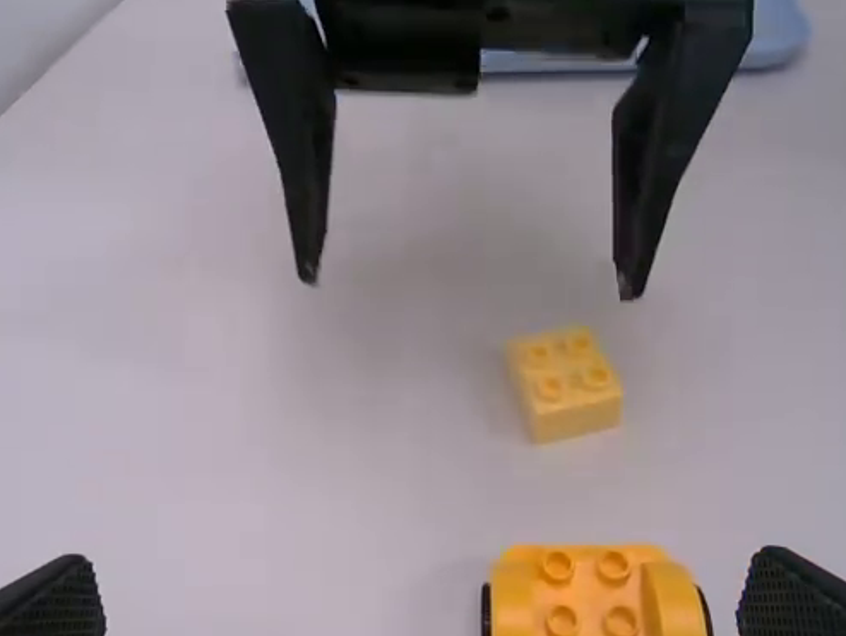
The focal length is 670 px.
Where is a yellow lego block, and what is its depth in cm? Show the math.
Pixel: (569, 390)
Edge pixels: (554, 333), (581, 434)
Size in pixels = √((581 − 554)² + (434 − 333)²) = 105 px
Physical size ≈ 4.0 cm
Depth = focal length × physical size ÷ size in pixels = 670 × 4.0 ÷ 105 = 25.5 cm
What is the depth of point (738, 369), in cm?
26.1
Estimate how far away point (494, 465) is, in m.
0.245
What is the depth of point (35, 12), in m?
0.550
